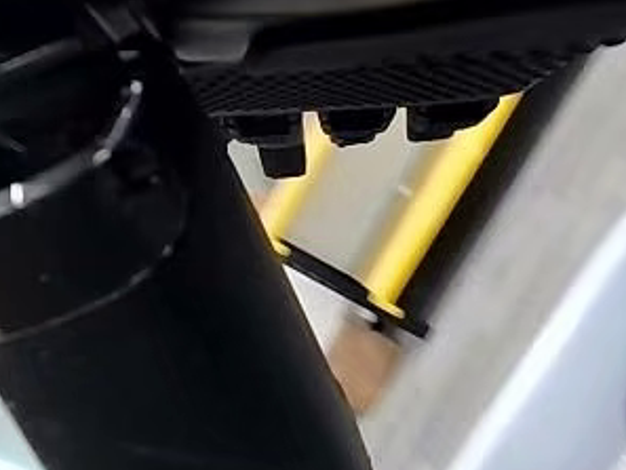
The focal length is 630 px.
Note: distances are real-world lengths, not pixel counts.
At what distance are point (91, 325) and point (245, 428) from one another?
0.021m

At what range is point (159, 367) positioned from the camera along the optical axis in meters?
0.065

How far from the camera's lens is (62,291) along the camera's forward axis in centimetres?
6.0

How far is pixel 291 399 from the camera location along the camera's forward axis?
0.075 meters

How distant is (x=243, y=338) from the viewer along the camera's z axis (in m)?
0.069

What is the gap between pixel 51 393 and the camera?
0.064m

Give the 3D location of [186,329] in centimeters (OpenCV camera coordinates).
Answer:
(-1.3, 1.0, 6.5)

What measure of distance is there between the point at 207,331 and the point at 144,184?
0.056 feet

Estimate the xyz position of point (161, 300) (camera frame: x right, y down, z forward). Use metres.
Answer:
(-0.015, 0.007, 0.063)

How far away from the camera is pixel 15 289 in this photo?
0.195 ft

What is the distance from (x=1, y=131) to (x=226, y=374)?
3.3 cm

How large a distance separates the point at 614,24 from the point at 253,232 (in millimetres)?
41

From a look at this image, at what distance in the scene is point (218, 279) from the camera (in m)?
0.067

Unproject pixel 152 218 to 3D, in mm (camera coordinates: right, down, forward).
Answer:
(-16, -2, 61)

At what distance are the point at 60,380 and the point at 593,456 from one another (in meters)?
0.366

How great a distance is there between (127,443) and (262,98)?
0.042 metres

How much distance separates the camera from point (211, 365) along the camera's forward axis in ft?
0.220

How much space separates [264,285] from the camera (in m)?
0.073
